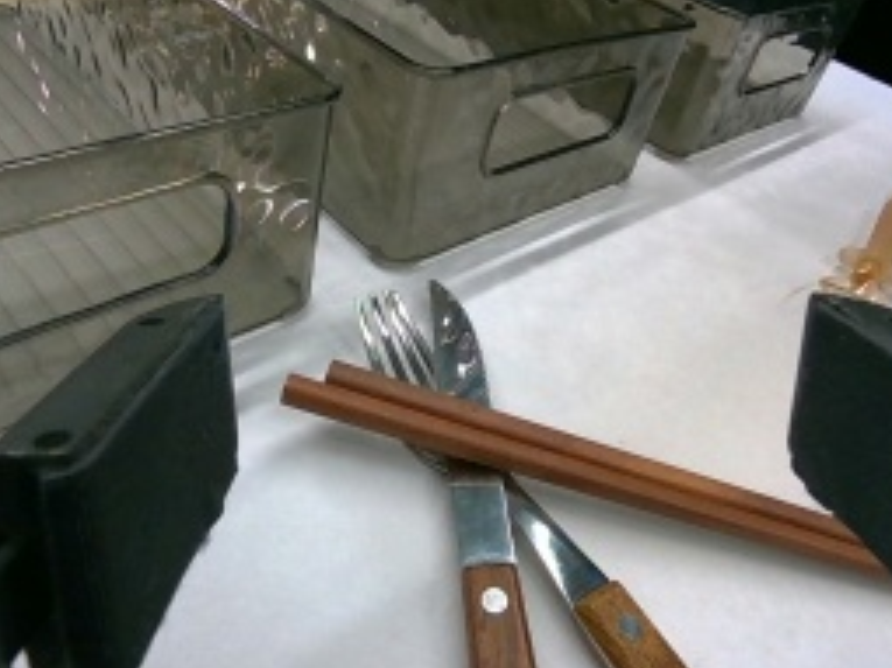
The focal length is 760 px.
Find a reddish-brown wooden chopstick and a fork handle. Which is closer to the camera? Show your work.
Reddish-brown wooden chopstick: pixel (599, 470), depth ≈ 19.9 cm
Fork handle: pixel (501, 666), depth ≈ 15.7 cm
Depths: 15.7 < 19.9
Answer: fork handle
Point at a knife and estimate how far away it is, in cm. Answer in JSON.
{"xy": [641, 659], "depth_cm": 16.3}
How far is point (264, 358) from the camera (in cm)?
22.5
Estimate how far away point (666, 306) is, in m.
0.285
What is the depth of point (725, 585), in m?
0.196
